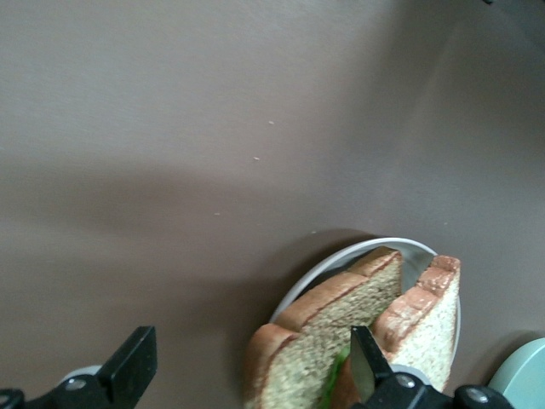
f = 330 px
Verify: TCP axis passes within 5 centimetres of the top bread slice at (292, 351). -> yes
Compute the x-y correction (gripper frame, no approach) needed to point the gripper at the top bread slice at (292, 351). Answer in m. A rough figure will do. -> 0.02 to the right, 0.03 down
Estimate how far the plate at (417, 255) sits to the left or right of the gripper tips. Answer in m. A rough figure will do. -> 0.12 to the right
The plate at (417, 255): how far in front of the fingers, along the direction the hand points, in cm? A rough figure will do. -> 10
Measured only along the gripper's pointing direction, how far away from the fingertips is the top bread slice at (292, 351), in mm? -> 31
